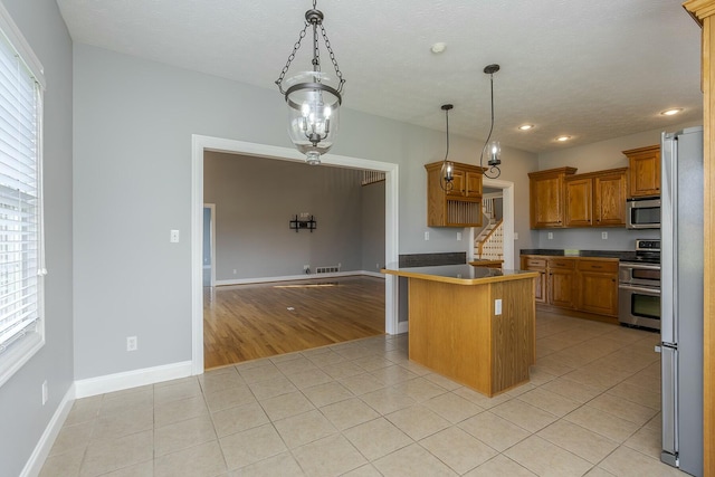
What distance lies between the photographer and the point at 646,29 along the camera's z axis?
2.50 meters

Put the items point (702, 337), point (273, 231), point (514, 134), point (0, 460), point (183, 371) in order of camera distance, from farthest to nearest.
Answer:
point (273, 231) → point (514, 134) → point (183, 371) → point (702, 337) → point (0, 460)

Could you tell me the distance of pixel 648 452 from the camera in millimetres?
1944

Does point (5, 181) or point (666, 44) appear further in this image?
point (666, 44)

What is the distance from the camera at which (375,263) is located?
9883mm

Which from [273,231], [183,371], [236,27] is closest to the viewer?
[236,27]

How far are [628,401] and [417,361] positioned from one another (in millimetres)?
1652

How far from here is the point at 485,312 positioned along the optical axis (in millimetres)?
2627

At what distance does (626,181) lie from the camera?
16.0ft

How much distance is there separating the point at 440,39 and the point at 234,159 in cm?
704

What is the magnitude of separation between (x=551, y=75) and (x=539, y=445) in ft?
10.2

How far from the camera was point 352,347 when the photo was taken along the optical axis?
12.5 ft

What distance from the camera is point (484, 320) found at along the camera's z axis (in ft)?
8.66

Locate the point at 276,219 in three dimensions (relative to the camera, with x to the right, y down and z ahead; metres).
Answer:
(-2.20, -0.51, 9.12)

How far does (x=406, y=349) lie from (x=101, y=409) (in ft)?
9.02

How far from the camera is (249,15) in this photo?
234 centimetres

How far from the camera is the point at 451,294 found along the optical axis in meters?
2.93

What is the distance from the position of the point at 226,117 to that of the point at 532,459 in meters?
3.58

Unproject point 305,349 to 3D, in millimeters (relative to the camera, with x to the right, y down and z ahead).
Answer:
(-580, 1235, 3758)

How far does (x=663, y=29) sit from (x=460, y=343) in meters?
2.83

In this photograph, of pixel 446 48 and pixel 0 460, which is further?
pixel 446 48

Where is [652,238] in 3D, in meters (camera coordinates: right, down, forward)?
(4.19, 0.00, 4.77)
